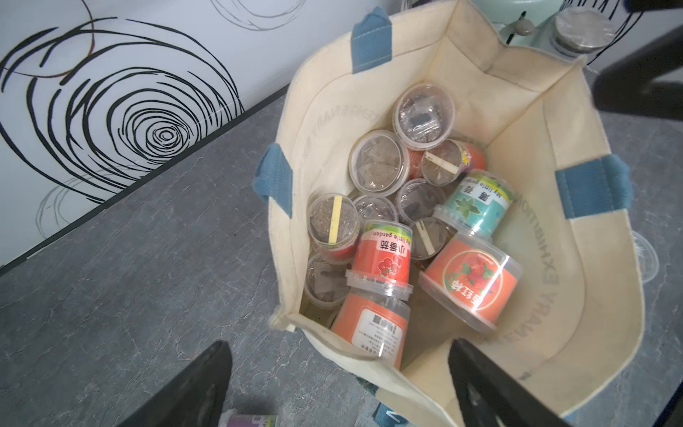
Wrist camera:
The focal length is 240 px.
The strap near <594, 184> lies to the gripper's right.
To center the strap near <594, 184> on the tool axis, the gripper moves 0.188 m to the right and 0.028 m up.
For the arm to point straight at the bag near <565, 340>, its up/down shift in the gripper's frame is 0.071 m down.
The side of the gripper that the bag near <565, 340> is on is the right.
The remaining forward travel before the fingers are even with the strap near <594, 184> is 0.104 m.
